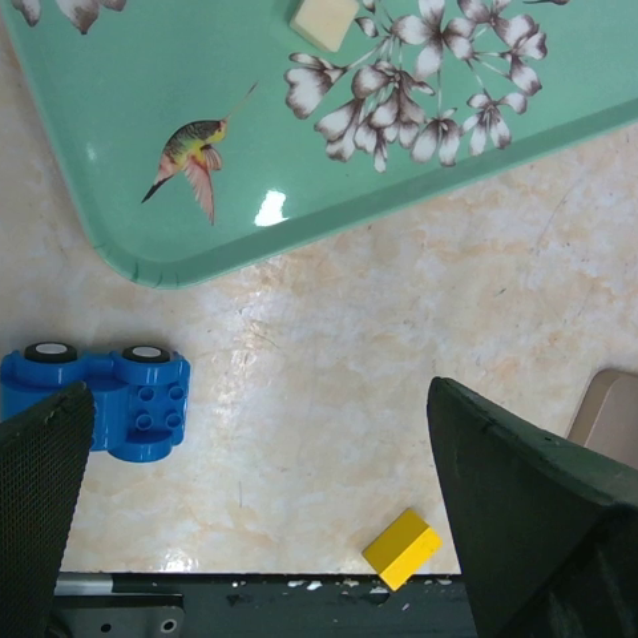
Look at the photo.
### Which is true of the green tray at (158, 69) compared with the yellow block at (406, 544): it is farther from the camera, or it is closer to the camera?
Closer.

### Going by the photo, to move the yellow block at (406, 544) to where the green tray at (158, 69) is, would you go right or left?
Left.

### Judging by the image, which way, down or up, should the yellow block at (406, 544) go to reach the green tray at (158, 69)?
Up.

